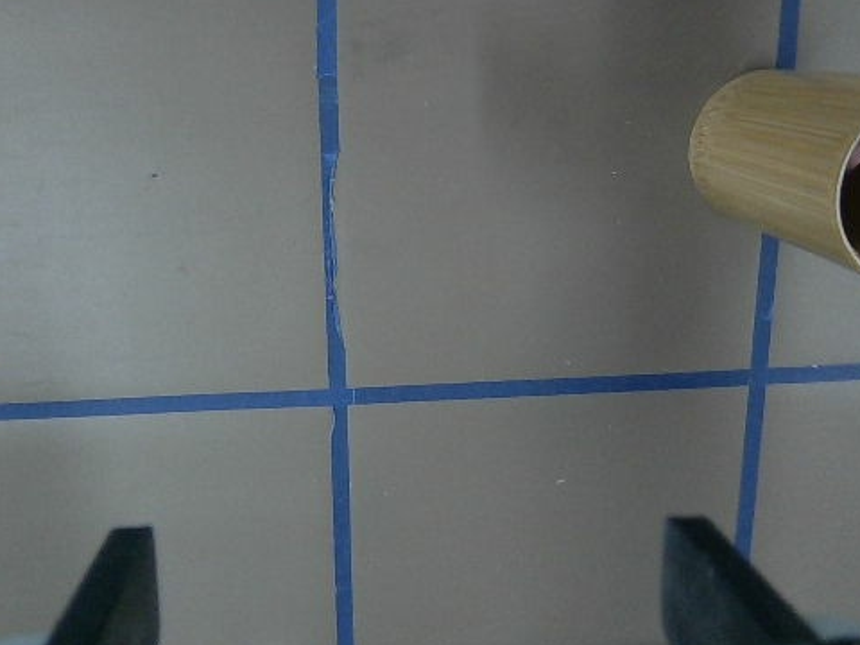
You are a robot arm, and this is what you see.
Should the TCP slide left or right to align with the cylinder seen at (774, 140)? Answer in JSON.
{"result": "right"}
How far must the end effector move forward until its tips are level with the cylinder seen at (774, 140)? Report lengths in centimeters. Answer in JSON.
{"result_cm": 21.4}
